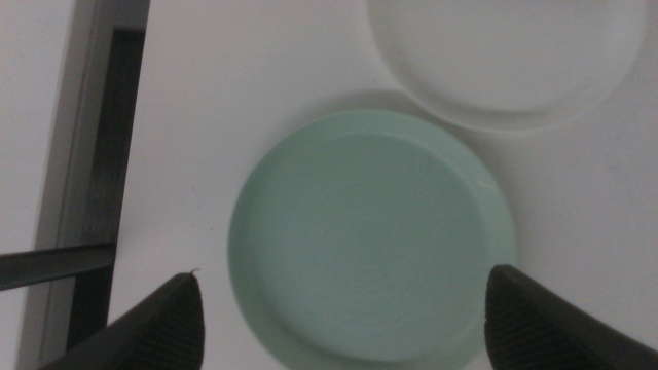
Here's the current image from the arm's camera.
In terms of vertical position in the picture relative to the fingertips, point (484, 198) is further up.
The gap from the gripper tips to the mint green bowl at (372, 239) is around 19.5 centimetres.
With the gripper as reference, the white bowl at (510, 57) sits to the right.
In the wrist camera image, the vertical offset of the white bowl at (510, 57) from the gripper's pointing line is 3.9 centimetres up.
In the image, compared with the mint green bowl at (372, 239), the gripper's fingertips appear lower.
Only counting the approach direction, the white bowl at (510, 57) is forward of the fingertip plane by 23.6 centimetres.
